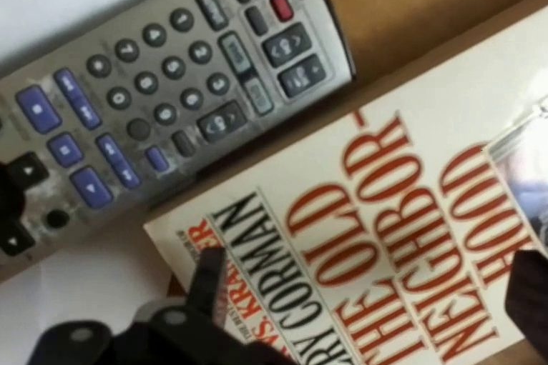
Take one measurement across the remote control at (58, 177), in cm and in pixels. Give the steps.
Actual size: about 5.0 cm
Edge pixels: (3, 78), (89, 232)
Size in the image = sqrt((89 - 3)^2 + (232 - 78)^2) = 176 px
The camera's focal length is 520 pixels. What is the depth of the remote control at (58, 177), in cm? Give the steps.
Distance = focal length * actual size / size in the image = 520 * 5.0 / 176 = 14.8 cm
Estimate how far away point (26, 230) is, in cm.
15.5
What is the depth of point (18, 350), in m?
0.186
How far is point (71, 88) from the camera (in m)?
0.150
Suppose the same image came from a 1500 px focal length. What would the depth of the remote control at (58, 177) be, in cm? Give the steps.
Distance = focal length * actual size / size in the image = 1500 * 5.0 / 176 = 42.6 cm
